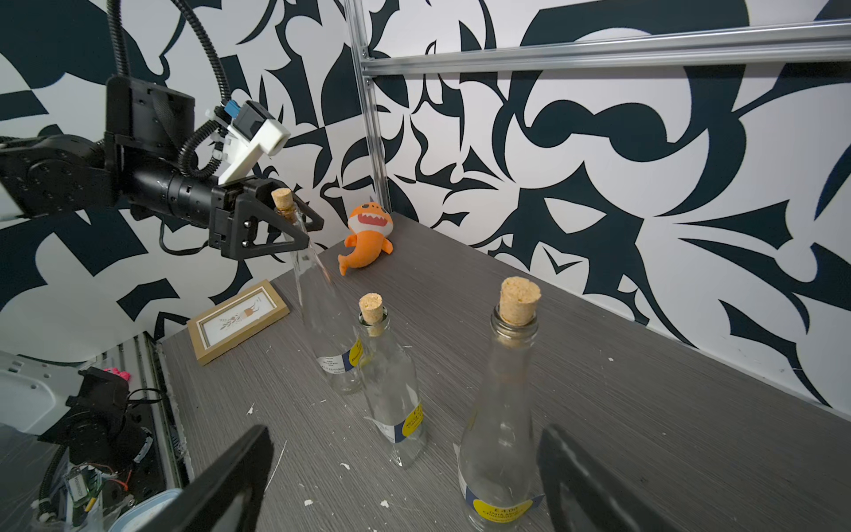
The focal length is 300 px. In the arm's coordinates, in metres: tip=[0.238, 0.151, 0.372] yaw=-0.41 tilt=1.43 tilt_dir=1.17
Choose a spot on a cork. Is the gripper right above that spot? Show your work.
Cork: pixel (521, 292)
Spot straight below the gripper: below the picture
Offset right in the picture ≈ 0.061 m
Offset up in the picture ≈ 0.083 m
Picture right, in the arm's axes = (cos(yaw), sin(yaw)) = (cos(-0.41), sin(-0.41)) = (0.917, -0.399)
Picture up, in the arm's axes = (-sin(yaw), cos(yaw)) = (0.399, 0.917)
Move = offset right · picture right + offset up · picture up = 0.061 · (0.917, -0.399) + 0.083 · (0.399, 0.917) = (0.089, 0.052) m
Goal = tip + move = (0.238, 0.151) + (0.089, 0.052) = (0.327, 0.203) m
Length of the move = √(0.089² + 0.052²) = 0.103 m
Lined up (within 0.02 m)? 0.103 ≥ 0.02, so no
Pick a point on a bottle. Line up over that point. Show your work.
Bottle: pixel (388, 372)
Spot straight below the gripper: below the picture
Offset right in the picture ≈ -0.043 m
Offset up in the picture ≈ 0.150 m
Picture right, in the arm's axes = (cos(yaw), sin(yaw)) = (cos(-0.41), sin(-0.41)) = (0.917, -0.399)
Picture up, in the arm's axes = (-sin(yaw), cos(yaw)) = (0.399, 0.917)
Move = offset right · picture right + offset up · picture up = -0.043 · (0.917, -0.399) + 0.150 · (0.399, 0.917) = (0.020, 0.155) m
Goal = tip + move = (0.238, 0.151) + (0.020, 0.155) = (0.258, 0.306) m
Length of the move = √(0.020² + 0.155²) = 0.156 m
Lined up to begin with (within 0.02 m)? 0.156 ≥ 0.02, so no
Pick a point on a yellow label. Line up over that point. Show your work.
Yellow label: pixel (415, 418)
Spot straight below the gripper: below the picture
Offset right in the picture ≈ -0.025 m
Offset up in the picture ≈ 0.155 m
Picture right, in the arm's axes = (cos(yaw), sin(yaw)) = (cos(-0.41), sin(-0.41)) = (0.917, -0.399)
Picture up, in the arm's axes = (-sin(yaw), cos(yaw)) = (0.399, 0.917)
Move = offset right · picture right + offset up · picture up = -0.025 · (0.917, -0.399) + 0.155 · (0.399, 0.917) = (0.039, 0.152) m
Goal = tip + move = (0.238, 0.151) + (0.039, 0.152) = (0.277, 0.303) m
Length of the move = √(0.039² + 0.152²) = 0.157 m
Lined up to begin with (within 0.02 m)? 0.157 ≥ 0.02, so no
